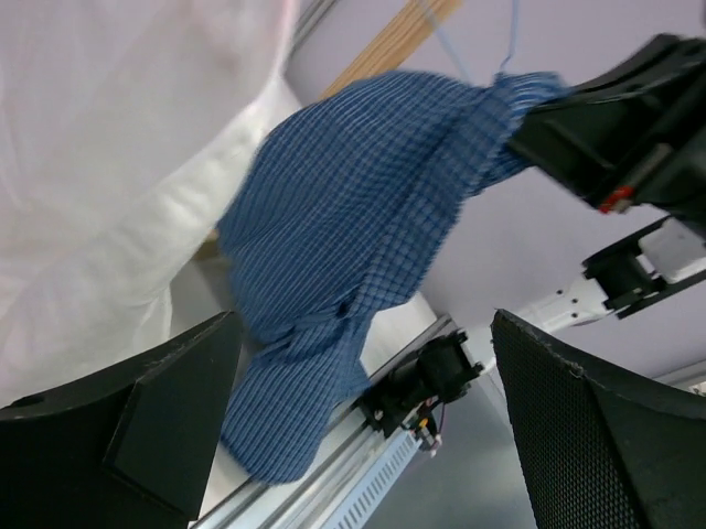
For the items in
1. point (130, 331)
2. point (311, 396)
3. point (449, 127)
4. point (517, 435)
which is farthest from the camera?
point (311, 396)

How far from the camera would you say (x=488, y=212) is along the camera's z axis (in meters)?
0.875

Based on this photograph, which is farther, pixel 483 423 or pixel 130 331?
pixel 483 423

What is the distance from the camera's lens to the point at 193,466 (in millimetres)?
111

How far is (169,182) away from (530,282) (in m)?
0.841

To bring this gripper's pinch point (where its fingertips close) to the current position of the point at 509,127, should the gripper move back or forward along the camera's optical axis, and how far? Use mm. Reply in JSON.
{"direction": "forward", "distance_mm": 86}

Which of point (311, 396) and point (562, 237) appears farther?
point (562, 237)

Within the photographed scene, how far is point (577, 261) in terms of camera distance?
812 millimetres

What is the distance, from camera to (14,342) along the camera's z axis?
0.147m

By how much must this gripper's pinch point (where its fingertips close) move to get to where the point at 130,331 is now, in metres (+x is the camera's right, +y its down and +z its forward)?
(-0.083, 0.005, 0.005)

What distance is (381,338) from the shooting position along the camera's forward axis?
0.739 metres

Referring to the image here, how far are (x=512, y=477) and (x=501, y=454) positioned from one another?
0.043 meters

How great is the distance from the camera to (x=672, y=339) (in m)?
0.771

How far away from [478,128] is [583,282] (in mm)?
406

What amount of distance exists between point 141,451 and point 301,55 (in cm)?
108.0

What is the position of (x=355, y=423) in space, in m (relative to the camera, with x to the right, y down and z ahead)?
(-0.004, 0.218, 0.592)

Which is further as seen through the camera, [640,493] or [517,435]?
[517,435]

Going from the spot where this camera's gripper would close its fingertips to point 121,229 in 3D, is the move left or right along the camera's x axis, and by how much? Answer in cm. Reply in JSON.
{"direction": "left", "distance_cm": 7.2}

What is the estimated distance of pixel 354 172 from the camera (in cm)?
29.0

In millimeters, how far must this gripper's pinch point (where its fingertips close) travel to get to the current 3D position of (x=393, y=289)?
171

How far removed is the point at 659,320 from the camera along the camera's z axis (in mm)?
776

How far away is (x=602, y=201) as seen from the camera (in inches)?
10.23

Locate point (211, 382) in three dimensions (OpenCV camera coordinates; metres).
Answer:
(-0.042, 0.034, 0.122)

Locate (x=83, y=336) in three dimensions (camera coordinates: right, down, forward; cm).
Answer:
(-9.2, 2.4, 14.3)

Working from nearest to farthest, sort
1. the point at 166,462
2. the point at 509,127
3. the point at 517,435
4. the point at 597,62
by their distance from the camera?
the point at 166,462, the point at 517,435, the point at 509,127, the point at 597,62

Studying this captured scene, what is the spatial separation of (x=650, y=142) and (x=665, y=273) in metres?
0.344

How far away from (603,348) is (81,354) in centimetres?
90.2
